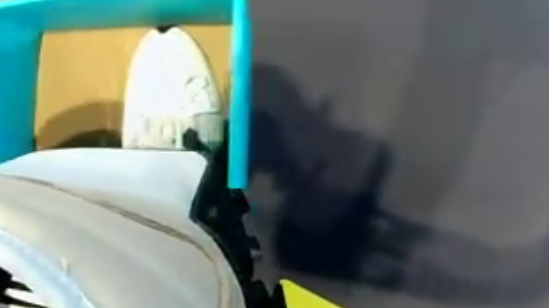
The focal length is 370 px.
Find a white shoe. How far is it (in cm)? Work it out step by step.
Pixel: (171, 101)
Edge pixels: (127, 88), (219, 88)
Apparent size = 219 − 127 = 92 px
True size ≈ 9.6 cm
Distance from the camera = focal length × true size / apparent size = 370 × 9.6 / 92 = 38.6 cm
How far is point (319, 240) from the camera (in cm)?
45.4
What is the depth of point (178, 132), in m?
0.363
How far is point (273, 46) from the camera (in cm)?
44.3
